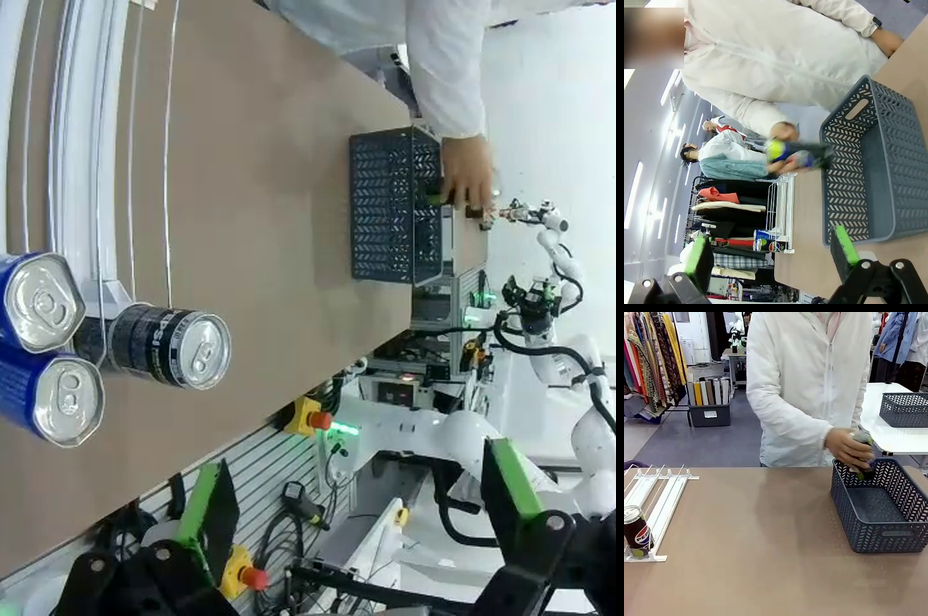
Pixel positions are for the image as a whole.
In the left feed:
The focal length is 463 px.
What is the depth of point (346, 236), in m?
0.856
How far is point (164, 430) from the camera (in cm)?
47.6
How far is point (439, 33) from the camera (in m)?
0.535
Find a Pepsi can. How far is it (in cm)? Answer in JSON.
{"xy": [171, 346], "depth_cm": 29.8}
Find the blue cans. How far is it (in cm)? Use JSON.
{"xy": [37, 301], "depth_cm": 20.0}
